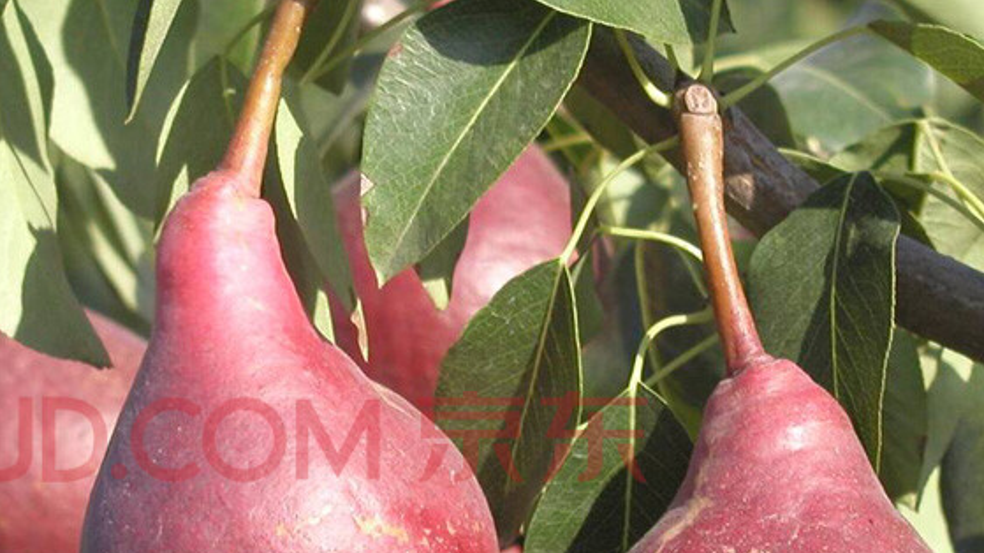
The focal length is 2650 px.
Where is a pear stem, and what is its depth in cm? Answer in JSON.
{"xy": [713, 222], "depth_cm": 41.4}
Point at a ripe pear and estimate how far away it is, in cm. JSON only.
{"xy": [277, 529], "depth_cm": 39.7}
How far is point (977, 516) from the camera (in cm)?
47.6
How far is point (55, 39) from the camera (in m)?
0.52
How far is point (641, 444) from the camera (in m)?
0.45
